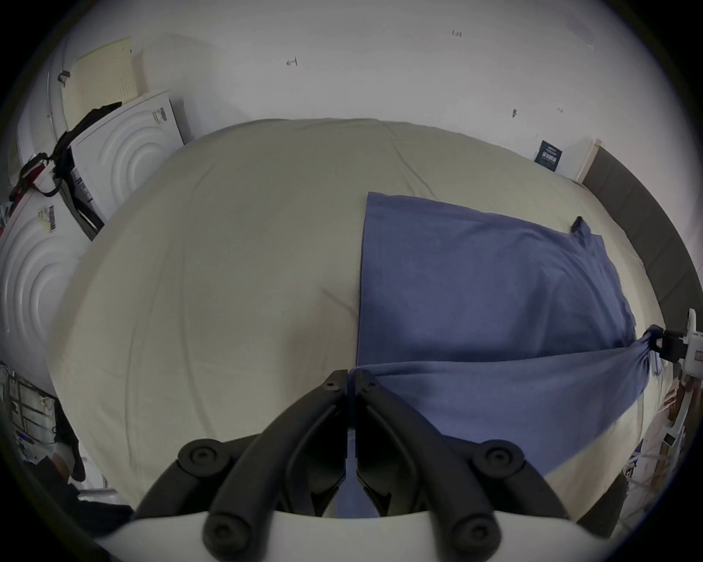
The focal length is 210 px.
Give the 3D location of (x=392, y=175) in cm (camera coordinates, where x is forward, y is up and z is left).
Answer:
(32.9, 18.5, -7.1)

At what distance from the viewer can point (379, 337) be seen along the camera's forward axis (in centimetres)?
17.0

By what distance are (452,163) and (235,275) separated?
0.482 metres

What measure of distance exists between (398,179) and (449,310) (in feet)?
0.812

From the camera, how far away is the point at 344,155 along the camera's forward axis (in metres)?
0.377

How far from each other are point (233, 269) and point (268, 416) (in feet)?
0.524

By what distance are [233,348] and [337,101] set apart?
37.84 inches

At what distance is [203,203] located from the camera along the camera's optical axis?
0.960 feet

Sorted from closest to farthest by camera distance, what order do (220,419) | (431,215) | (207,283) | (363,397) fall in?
(363,397), (220,419), (207,283), (431,215)

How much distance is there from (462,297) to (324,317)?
13.5 cm

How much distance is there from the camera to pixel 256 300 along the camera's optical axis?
0.629 feet

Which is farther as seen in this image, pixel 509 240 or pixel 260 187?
pixel 260 187

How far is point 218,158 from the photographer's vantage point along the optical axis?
412 millimetres

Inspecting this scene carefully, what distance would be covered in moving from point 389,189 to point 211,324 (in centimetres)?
30.0

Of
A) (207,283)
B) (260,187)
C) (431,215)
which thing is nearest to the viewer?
(207,283)

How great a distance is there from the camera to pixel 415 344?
0.165 meters

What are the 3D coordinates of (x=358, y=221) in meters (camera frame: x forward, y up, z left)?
(0.255, 0.077, -0.008)

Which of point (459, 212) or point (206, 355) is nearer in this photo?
point (206, 355)

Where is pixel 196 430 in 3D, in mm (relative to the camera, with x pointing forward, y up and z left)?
(118, -132, 137)

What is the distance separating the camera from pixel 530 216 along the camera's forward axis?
29.7 cm

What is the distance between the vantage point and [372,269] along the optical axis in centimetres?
20.9

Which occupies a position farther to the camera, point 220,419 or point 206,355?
point 206,355

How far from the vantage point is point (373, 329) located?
0.572 ft
